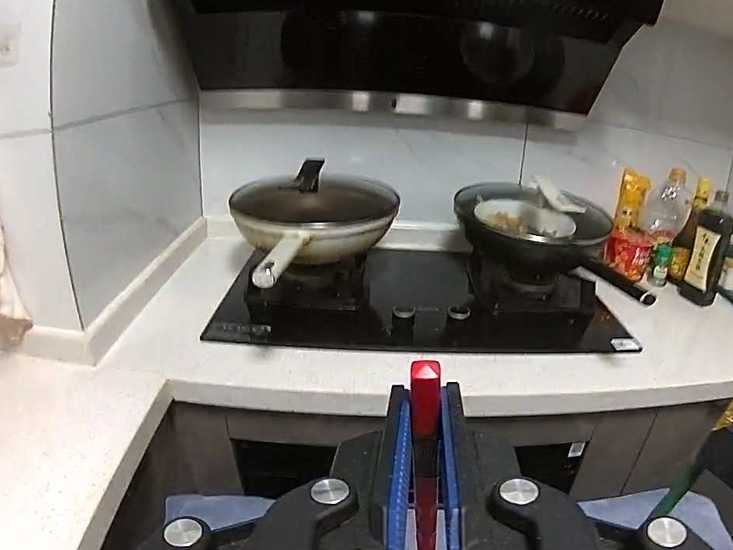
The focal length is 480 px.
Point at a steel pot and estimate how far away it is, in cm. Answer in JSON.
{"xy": [307, 219], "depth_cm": 78.1}
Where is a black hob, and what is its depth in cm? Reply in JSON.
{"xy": [390, 278], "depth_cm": 99.3}
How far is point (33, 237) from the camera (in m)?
0.523
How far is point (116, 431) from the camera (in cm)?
49.8
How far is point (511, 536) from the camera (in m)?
0.072
